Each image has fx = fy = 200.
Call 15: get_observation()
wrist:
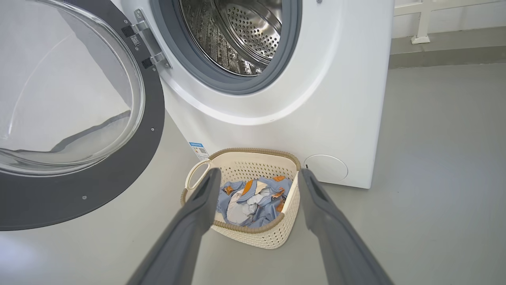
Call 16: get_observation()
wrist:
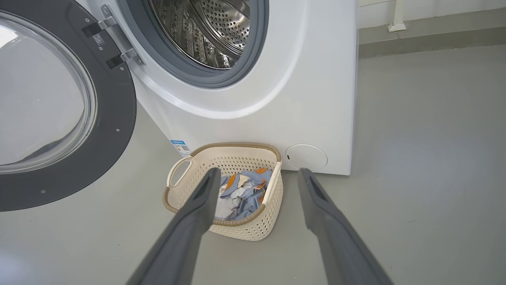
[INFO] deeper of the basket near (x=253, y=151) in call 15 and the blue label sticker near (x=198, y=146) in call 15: blue label sticker
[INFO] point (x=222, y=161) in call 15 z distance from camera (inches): 23
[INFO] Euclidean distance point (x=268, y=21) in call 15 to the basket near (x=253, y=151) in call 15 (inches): 17
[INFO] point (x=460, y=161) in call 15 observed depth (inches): 19
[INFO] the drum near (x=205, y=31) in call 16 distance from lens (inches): 24
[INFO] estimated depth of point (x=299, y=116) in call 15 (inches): 16
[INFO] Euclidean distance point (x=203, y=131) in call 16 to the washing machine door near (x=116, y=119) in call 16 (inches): 8
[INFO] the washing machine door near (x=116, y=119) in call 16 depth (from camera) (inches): 18
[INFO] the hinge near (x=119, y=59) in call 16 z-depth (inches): 18
